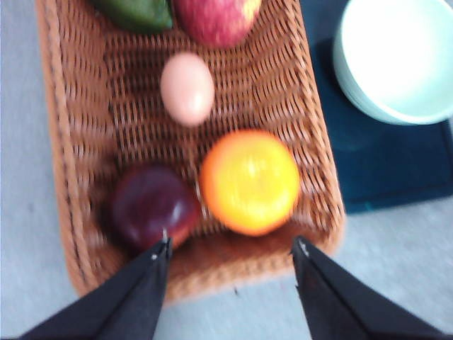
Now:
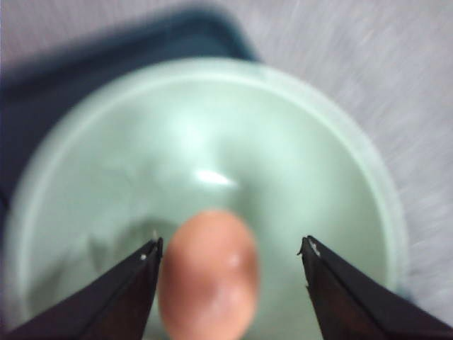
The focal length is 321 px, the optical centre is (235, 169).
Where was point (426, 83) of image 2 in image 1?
out of view
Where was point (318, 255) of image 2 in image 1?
on the gripper
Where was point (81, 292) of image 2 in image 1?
on the gripper
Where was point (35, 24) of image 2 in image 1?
out of view
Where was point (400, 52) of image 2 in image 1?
out of view
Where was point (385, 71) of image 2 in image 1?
out of view
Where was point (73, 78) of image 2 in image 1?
out of view
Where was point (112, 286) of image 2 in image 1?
on the gripper
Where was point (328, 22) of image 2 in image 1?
out of view
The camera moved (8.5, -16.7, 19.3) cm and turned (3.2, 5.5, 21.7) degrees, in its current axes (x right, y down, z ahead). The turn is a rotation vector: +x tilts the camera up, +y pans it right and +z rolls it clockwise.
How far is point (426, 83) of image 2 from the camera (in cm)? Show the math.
Match in image 1: out of view, so can't triangulate
Estimated depth: about 25.2 cm
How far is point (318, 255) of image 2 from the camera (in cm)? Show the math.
Match in image 1: it moves with the camera, so can't triangulate
Estimated depth: about 10.8 cm
